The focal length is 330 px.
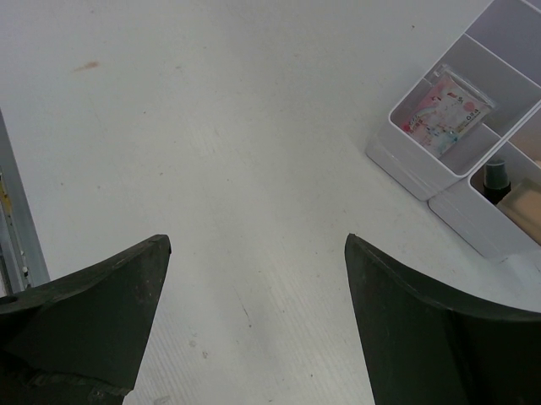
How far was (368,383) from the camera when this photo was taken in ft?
1.012

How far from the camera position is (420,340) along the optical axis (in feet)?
0.254

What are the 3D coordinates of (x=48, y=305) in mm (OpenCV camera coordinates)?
(-49, 22, 72)

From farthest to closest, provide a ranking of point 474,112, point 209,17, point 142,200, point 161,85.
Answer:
1. point 209,17
2. point 161,85
3. point 142,200
4. point 474,112

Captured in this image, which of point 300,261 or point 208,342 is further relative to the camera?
point 300,261

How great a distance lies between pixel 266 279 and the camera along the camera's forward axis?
33.2 cm

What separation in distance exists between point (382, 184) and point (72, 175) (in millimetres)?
341

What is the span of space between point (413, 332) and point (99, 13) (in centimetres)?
51.4

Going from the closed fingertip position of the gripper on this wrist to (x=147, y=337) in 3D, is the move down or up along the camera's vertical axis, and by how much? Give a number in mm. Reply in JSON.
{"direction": "down", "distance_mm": 34}

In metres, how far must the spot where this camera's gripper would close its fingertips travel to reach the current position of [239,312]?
0.192

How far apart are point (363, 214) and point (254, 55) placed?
0.245 m

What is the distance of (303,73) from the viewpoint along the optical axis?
16.57 inches

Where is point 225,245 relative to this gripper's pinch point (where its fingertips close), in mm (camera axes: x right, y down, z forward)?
(-40, 23, 190)

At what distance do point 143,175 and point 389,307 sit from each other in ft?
1.044

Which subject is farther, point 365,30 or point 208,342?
point 365,30

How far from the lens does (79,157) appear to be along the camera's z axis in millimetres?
357

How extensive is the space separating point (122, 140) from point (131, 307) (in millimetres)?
304

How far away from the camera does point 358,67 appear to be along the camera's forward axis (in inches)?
17.01

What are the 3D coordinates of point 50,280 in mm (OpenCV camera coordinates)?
(-212, 70, 314)

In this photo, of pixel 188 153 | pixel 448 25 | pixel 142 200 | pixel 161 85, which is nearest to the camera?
pixel 142 200

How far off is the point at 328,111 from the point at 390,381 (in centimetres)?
35.4

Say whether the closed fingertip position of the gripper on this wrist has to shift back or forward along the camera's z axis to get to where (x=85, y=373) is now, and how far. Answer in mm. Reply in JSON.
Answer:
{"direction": "back", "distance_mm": 65}

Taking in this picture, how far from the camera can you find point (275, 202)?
1.181 feet

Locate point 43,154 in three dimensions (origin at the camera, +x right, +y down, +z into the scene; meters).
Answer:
(-0.246, -0.057, 0.355)

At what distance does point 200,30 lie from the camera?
42.9cm

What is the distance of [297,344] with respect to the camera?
31.4cm

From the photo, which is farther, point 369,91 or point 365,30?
point 365,30
